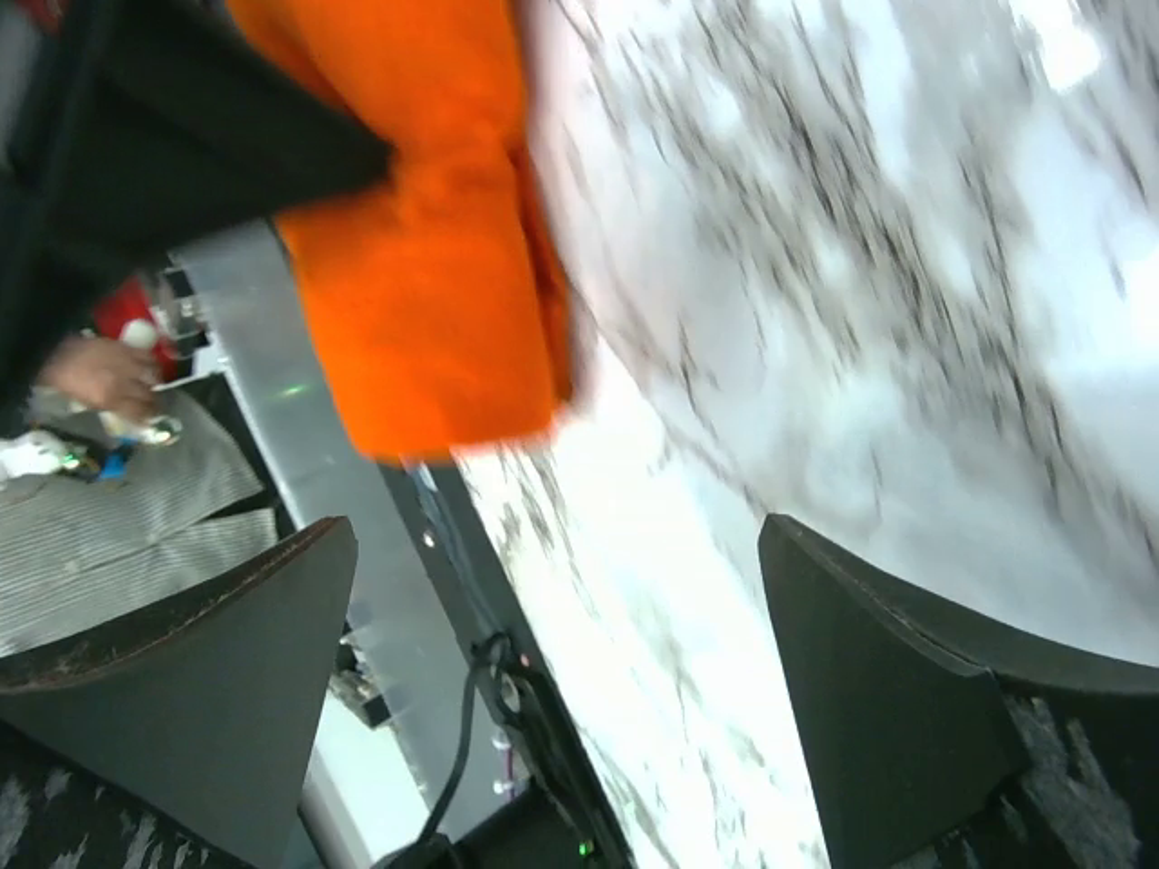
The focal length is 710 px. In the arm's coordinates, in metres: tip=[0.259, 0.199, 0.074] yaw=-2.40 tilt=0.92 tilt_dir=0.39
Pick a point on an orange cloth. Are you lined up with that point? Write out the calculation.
Orange cloth: pixel (431, 285)
Going straight down, the gripper lands at: (750, 427)
Gap right in the picture: about -0.087 m
Gap up in the picture: about 0.022 m
Picture right, in the arm's axes = (cos(yaw), sin(yaw)) = (cos(-2.40), sin(-2.40)) = (-0.737, -0.675)
Picture up, in the arm's axes = (-sin(yaw), cos(yaw)) = (0.675, -0.737)
Move = gap right * picture right + gap up * picture up = -0.087 * (-0.737, -0.675) + 0.022 * (0.675, -0.737) = (0.079, 0.043) m
Goal = tip + move = (0.259, 0.199) + (0.079, 0.043) = (0.338, 0.242) m
Distance to move = sqrt(0.079^2 + 0.043^2) = 0.090 m
Lined up (within 0.02 m)? 0.090 >= 0.02, so no
